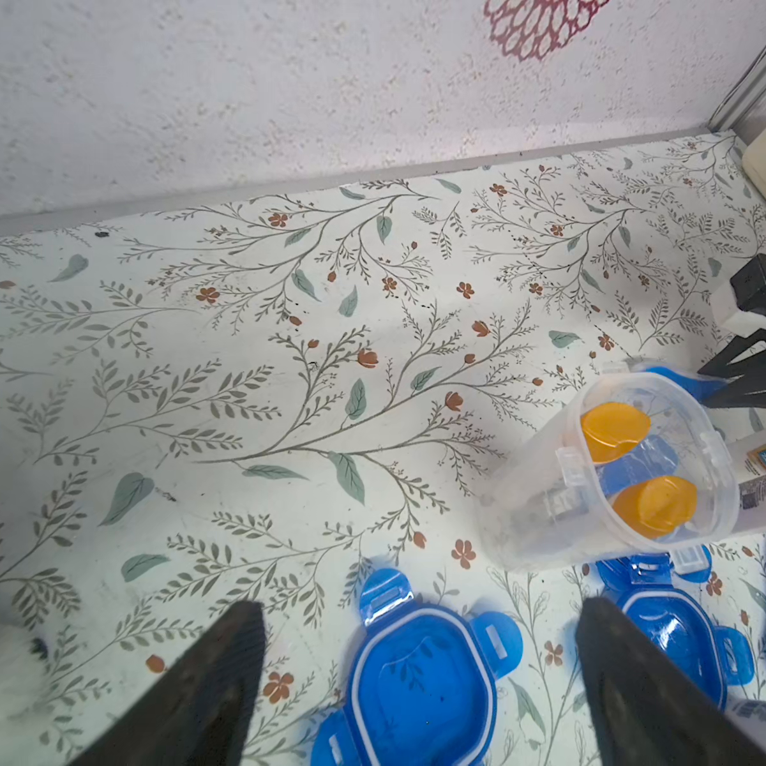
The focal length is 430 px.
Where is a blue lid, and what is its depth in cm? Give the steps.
Position in the image: (417, 713)
Edges: (352, 667), (495, 711)
Size in pixels = sqrt((495 - 352)^2 + (711 - 667)^2) = 150 px
Actual size ≈ 8.3 cm
Depth = focal length * actual size / size in pixels = 430 * 8.3 / 150 = 23.8 cm
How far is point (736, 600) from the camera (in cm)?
32.1
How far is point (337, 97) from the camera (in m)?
0.359
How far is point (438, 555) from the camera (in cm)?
27.8
